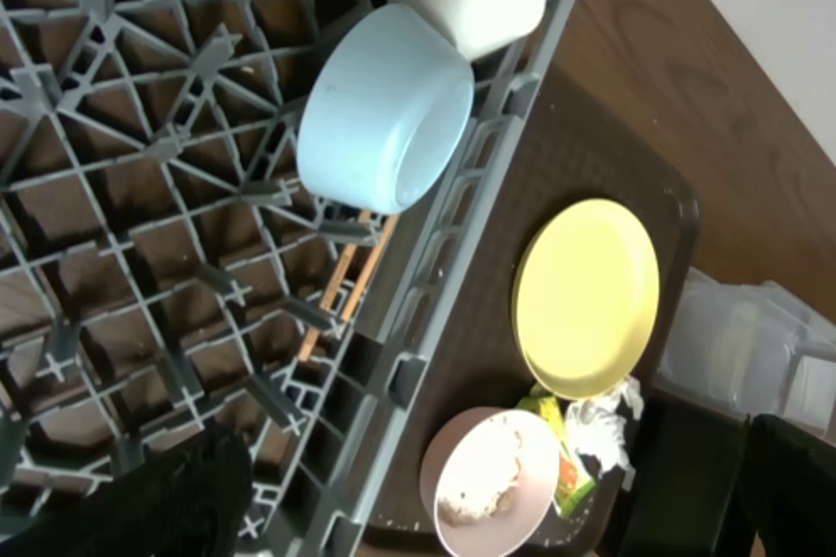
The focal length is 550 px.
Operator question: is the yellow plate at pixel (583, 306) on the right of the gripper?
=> Yep.
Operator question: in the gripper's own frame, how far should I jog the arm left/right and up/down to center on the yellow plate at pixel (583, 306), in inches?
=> Go 3 in right and 8 in down.
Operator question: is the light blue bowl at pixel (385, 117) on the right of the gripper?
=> Nope.
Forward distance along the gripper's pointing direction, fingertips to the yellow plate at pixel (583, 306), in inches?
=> About 15 in, forward only.
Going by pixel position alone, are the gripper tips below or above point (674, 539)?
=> The gripper tips appear above point (674, 539) in the photo.
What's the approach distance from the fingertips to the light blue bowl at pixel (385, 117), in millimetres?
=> 195 mm forward.
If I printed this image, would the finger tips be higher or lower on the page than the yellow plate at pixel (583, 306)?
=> In the image, the finger tips appear lower than the yellow plate at pixel (583, 306).
